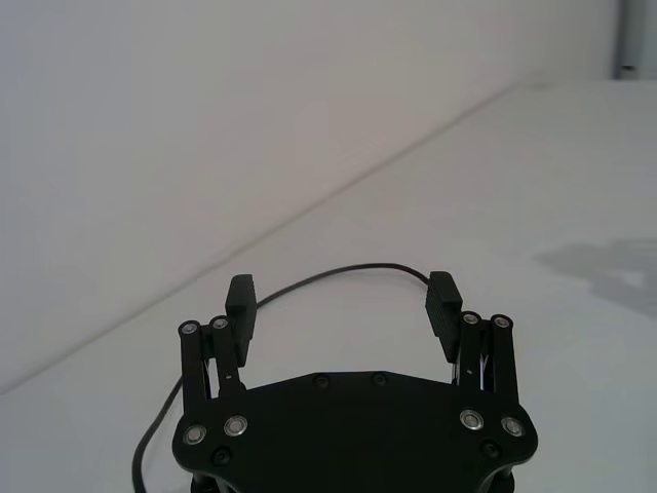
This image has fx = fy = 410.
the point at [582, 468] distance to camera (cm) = 19.8
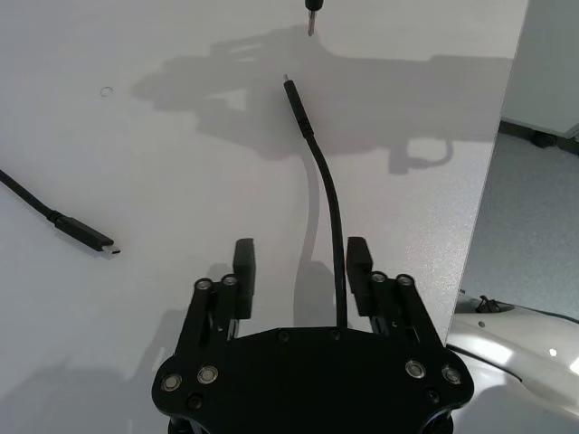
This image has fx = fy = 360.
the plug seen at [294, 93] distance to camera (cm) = 22.6
